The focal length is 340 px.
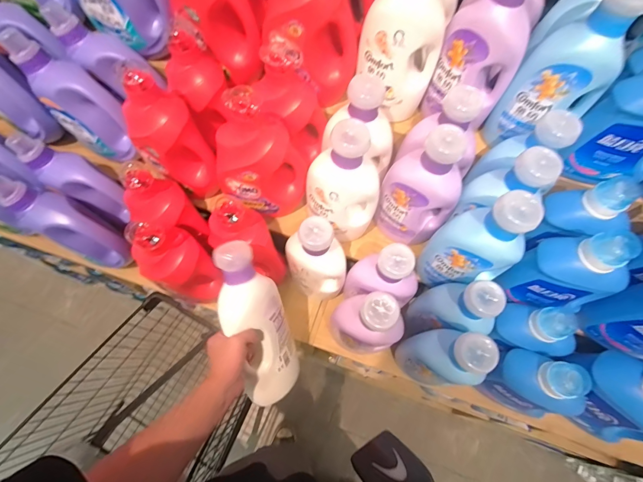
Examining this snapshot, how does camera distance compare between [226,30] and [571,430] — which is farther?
[571,430]

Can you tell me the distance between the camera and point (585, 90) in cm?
57.2

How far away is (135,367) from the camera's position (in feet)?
3.334

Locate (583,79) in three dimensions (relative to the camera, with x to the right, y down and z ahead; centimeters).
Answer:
(42.5, -26.2, 55.1)

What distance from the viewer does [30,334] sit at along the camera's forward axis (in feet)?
5.886

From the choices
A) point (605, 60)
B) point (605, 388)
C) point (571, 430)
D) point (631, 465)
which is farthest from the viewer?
point (571, 430)

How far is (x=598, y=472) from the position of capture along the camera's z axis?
45.93 inches

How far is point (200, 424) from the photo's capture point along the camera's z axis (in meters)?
0.491

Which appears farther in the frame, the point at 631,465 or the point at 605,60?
the point at 631,465

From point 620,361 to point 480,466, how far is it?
109.6 centimetres

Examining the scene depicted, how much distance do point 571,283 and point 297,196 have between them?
56.2cm

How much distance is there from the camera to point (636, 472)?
1.009m

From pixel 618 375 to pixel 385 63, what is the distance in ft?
2.397

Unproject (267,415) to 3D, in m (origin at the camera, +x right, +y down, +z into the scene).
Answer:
(-0.233, 0.753, 1.466)

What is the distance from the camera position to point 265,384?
643 millimetres

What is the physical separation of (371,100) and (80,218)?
651 millimetres

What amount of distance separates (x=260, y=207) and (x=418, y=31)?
45.4 centimetres

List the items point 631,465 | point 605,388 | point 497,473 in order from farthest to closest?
point 497,473, point 631,465, point 605,388

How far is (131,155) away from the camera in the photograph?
0.818 metres

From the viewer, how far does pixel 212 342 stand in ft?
1.913

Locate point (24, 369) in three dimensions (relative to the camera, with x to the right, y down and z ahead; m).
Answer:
(-1.367, 0.591, 1.563)

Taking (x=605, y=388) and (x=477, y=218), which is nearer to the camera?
(x=477, y=218)

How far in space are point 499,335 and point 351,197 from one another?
416mm
